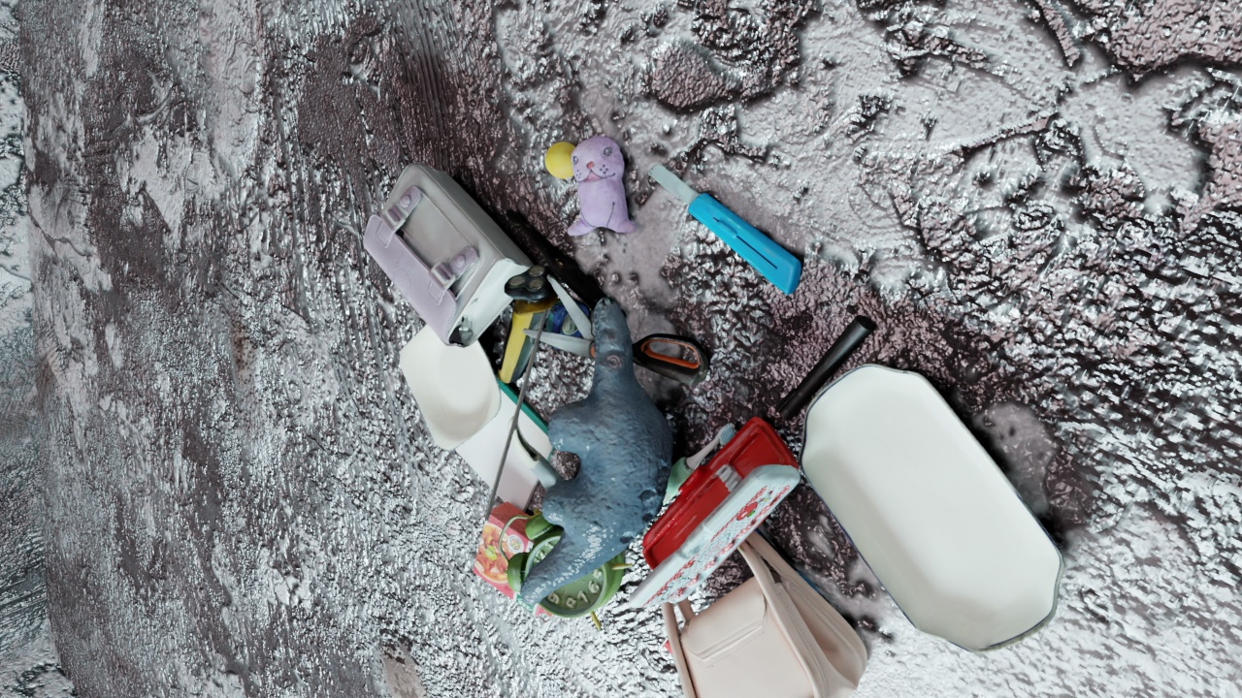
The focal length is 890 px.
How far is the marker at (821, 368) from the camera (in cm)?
83.9
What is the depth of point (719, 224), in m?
0.879
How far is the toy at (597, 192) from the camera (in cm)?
96.9
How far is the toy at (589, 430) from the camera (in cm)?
95.0
